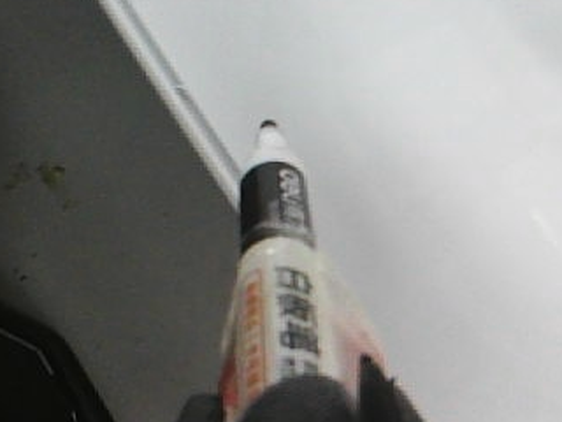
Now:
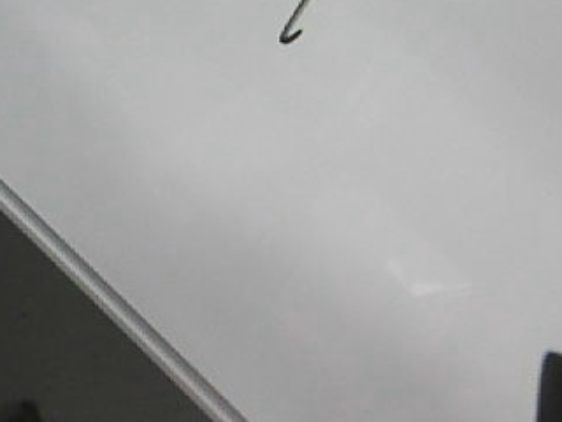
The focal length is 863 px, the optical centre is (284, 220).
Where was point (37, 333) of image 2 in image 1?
[177, 238]
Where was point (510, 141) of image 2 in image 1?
out of view
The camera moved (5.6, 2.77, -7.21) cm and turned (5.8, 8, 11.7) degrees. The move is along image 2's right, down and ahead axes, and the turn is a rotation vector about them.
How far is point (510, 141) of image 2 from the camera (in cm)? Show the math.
In image 1: out of view, so can't triangulate
Estimated depth ≈ 32.7 cm
